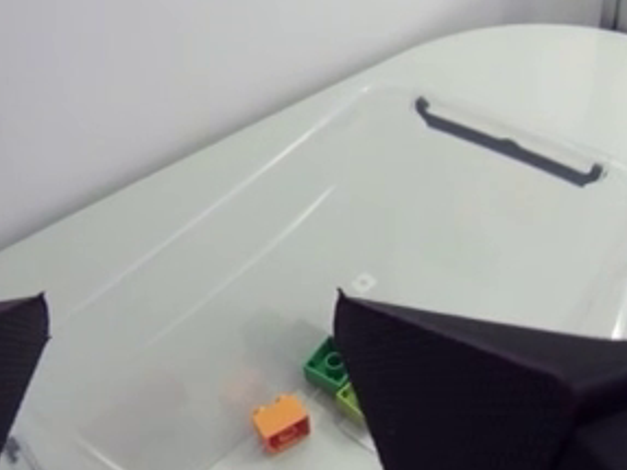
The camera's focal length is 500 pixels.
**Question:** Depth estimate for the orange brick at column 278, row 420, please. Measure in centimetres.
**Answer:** About 29.3 centimetres.

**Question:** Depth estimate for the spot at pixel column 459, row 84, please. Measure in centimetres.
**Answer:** About 63.2 centimetres.

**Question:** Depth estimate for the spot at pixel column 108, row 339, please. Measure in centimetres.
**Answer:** About 19.6 centimetres.

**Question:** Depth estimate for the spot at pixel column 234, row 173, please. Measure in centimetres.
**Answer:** About 52.7 centimetres.

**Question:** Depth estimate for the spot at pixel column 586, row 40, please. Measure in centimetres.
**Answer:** About 71.8 centimetres.

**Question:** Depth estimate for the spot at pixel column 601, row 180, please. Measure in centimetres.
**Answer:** About 23.5 centimetres.

